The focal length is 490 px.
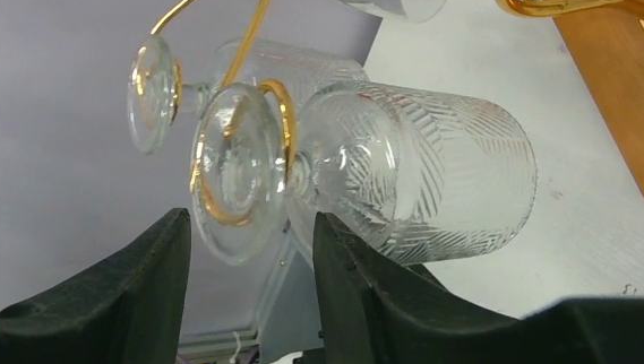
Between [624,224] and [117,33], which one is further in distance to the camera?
[117,33]

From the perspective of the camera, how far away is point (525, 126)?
44.7 cm

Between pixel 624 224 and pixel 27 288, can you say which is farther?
pixel 27 288

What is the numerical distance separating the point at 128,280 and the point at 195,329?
721 millimetres

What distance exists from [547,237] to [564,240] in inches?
0.54

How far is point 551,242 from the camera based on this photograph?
427 millimetres

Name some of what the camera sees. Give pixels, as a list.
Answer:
- clear patterned wine glass [418, 171]

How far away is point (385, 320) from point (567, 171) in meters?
0.39

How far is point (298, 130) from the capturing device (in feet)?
0.48

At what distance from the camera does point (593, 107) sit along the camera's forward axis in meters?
0.40

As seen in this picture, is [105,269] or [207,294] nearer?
[105,269]

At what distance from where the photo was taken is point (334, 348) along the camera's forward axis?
0.12 metres

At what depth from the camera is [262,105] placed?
14.0 centimetres

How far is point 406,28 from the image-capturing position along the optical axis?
566 millimetres

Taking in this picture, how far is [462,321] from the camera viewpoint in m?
0.07

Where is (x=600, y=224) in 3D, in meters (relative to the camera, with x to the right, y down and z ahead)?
(0.208, 0.031, 0.399)

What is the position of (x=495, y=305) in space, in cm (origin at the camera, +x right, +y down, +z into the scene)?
(15.2, 11.0, 46.6)

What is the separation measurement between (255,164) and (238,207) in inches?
0.64
